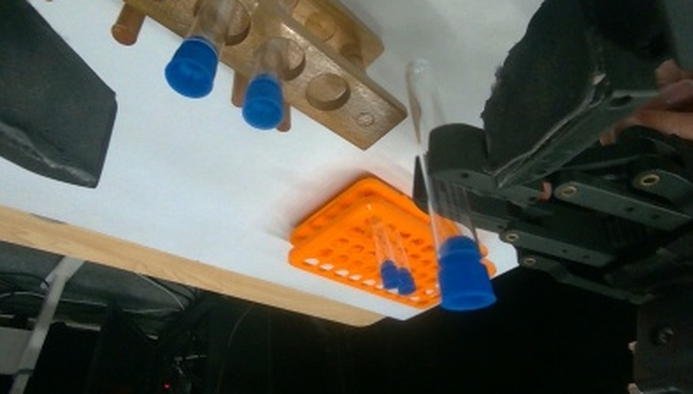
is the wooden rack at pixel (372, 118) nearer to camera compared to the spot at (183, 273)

yes

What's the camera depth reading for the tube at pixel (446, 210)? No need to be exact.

127 millimeters

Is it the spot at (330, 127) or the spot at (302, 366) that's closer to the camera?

the spot at (330, 127)

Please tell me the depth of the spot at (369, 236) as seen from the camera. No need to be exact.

377 millimeters

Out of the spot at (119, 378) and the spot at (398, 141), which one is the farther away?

the spot at (119, 378)

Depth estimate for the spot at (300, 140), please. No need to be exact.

330 millimeters

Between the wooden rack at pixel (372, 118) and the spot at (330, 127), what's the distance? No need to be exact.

24 millimeters

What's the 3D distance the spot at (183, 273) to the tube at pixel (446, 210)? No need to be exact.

471 millimeters

